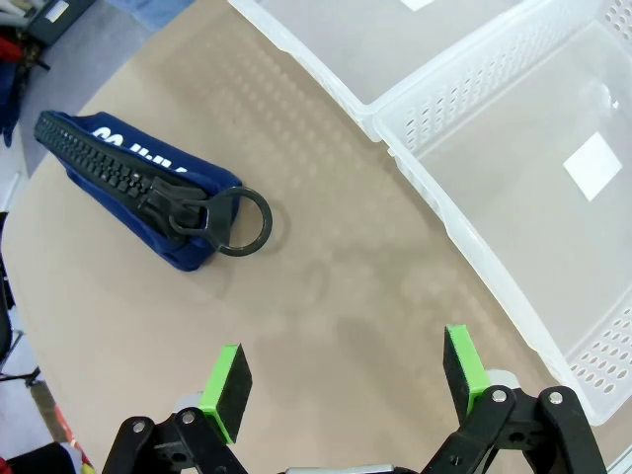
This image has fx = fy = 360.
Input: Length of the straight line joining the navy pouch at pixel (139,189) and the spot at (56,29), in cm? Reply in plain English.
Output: The straight-line distance between the navy pouch at pixel (139,189) and the spot at (56,29) is 262.7 cm.
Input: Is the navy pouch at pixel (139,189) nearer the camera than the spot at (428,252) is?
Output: Yes
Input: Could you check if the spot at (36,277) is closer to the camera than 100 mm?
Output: No
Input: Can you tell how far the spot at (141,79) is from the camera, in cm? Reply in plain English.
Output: The estimated depth of the spot at (141,79) from the camera is 30.9 cm.
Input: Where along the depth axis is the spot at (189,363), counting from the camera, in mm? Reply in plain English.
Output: The distance from the camera to the spot at (189,363) is 268 mm.
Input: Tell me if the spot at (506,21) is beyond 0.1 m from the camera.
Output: Yes
